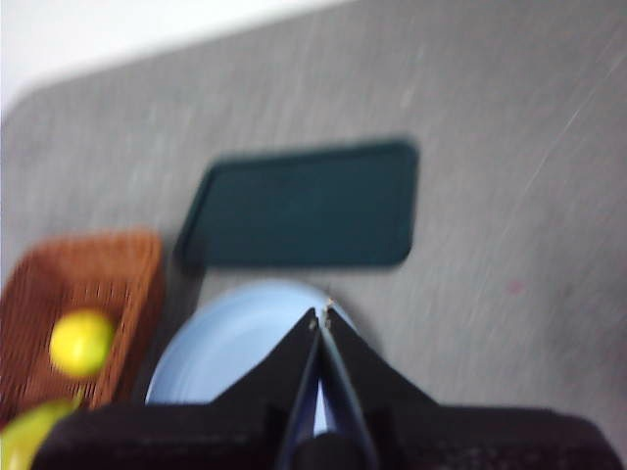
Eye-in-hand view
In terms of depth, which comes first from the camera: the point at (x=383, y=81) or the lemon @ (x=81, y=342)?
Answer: lemon @ (x=81, y=342)
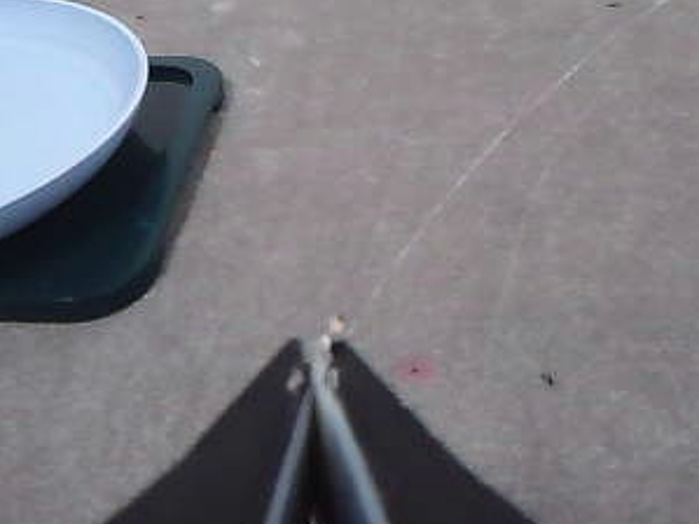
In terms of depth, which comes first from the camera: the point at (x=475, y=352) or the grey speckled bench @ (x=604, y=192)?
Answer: point at (x=475, y=352)
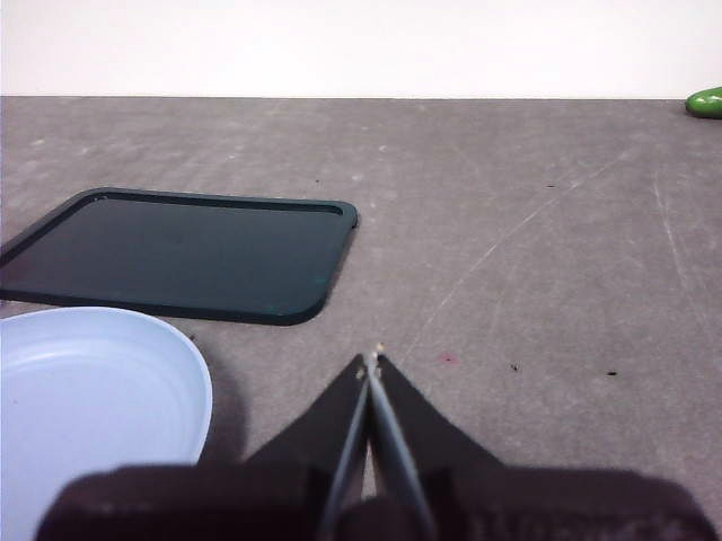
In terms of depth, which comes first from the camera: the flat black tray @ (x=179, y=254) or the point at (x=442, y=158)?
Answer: flat black tray @ (x=179, y=254)
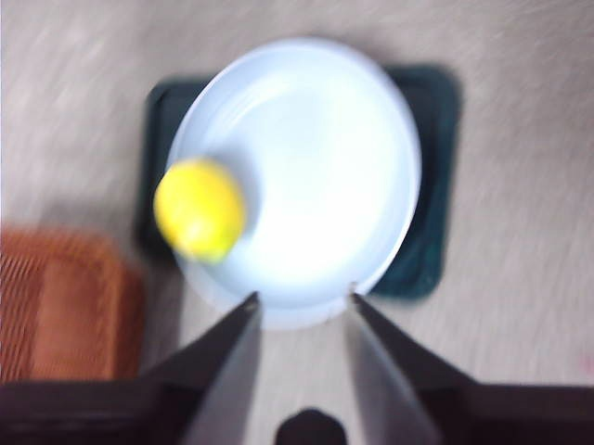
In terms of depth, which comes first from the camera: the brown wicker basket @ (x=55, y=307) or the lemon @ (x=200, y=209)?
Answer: lemon
